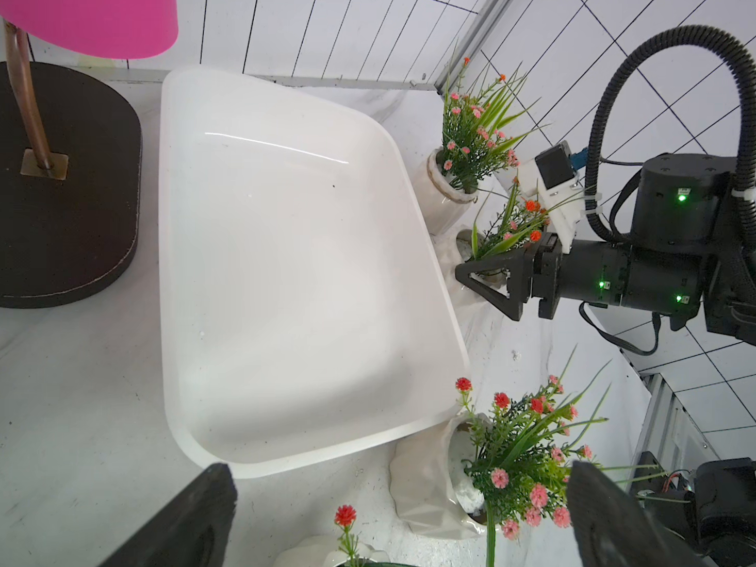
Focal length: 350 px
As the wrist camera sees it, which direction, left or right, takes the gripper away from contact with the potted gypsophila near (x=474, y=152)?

left

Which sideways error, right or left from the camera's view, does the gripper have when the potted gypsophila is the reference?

left

